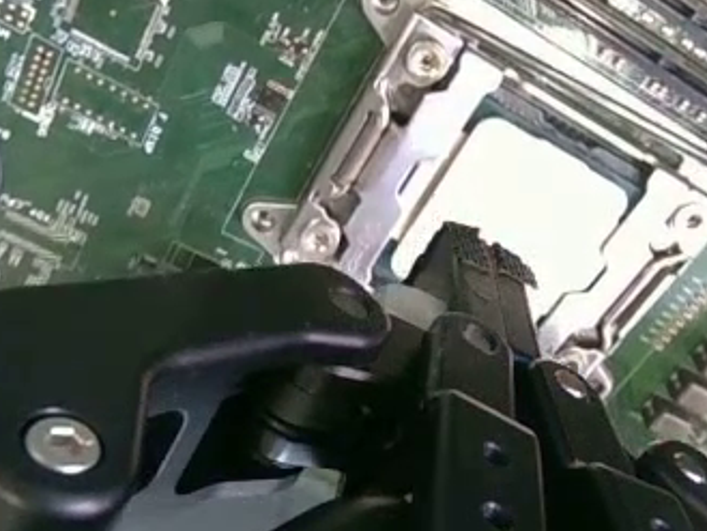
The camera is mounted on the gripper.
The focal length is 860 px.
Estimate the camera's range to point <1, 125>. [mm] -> approximately 190 mm
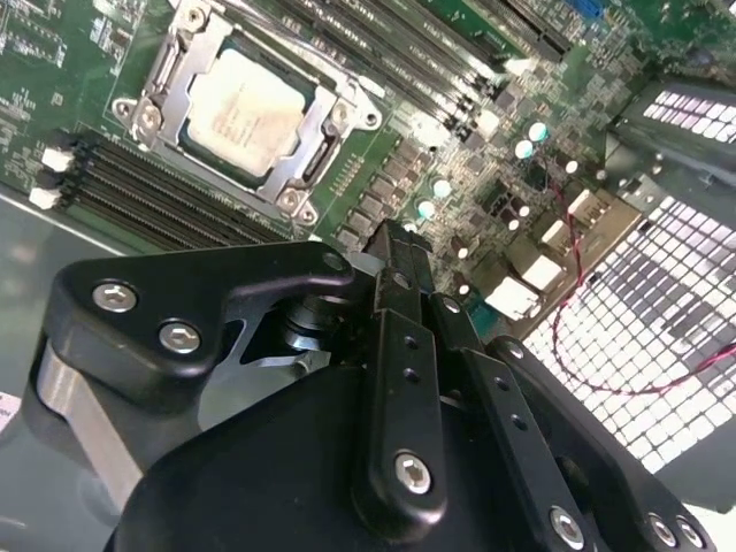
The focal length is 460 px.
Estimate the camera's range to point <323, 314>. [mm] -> approximately 108 mm
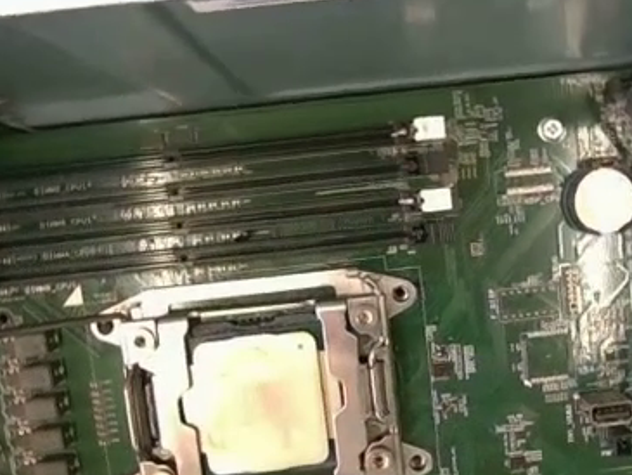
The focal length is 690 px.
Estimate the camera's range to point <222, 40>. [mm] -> approximately 134 mm
